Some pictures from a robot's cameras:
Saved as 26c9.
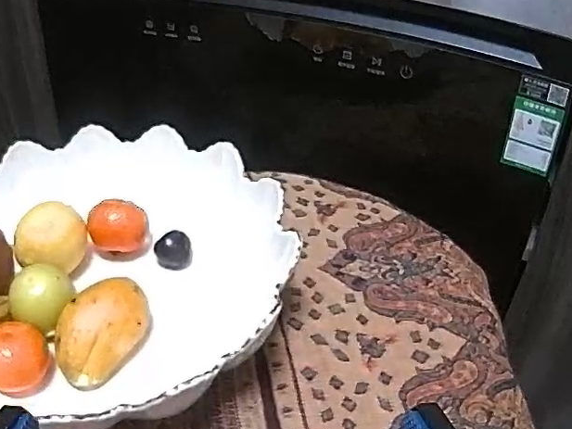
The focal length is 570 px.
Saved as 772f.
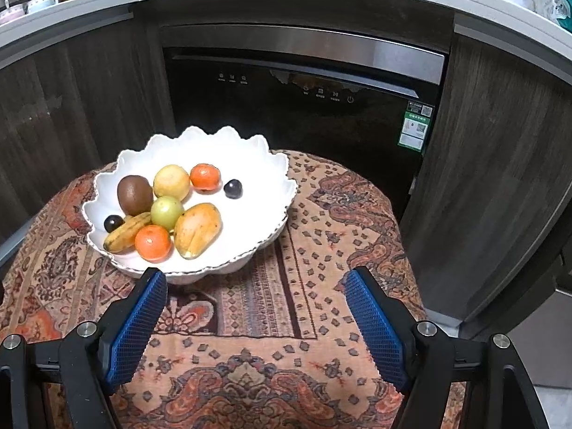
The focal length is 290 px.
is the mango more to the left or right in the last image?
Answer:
left
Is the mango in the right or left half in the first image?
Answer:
left
